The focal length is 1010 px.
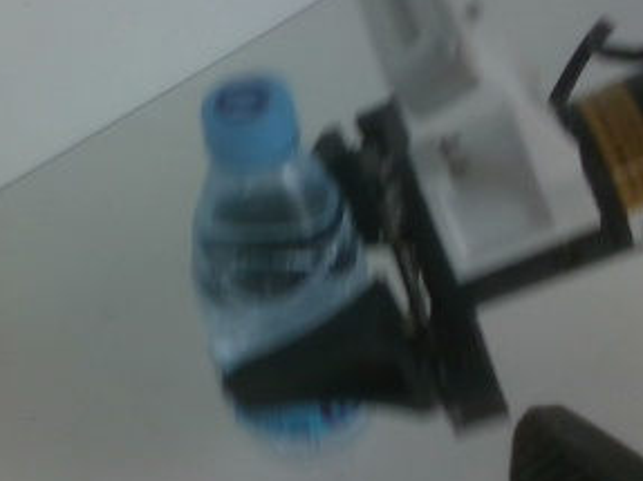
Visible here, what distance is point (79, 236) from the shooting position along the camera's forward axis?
61.3 centimetres

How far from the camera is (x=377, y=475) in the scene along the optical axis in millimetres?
472

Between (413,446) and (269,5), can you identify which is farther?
(269,5)

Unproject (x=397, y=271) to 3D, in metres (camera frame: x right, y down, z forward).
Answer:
(0.027, 0.011, 0.364)

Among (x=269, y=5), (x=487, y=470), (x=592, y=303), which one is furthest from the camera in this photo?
(x=269, y=5)

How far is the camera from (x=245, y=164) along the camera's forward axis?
35.3 cm

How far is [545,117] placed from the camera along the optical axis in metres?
0.331

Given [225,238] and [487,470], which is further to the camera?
[487,470]

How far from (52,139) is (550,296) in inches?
13.06

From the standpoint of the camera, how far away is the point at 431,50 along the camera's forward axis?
0.307 m

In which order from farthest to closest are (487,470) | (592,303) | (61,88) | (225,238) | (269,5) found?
(269,5)
(61,88)
(592,303)
(487,470)
(225,238)

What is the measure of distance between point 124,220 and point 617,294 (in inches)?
11.15

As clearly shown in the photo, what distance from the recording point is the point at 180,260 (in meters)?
0.586

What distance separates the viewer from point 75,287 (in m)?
0.583

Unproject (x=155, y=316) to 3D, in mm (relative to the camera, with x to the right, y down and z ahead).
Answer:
(-92, 43, 558)

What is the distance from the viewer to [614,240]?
0.349 metres

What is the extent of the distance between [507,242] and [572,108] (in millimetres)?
50

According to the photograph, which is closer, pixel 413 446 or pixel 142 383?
pixel 413 446

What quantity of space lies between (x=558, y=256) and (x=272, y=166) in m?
0.100

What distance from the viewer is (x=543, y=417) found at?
0.116 meters

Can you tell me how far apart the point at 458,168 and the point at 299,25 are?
1.375ft

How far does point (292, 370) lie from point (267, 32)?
421 mm

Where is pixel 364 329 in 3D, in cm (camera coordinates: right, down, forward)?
(1.4, 3.0, 34.5)
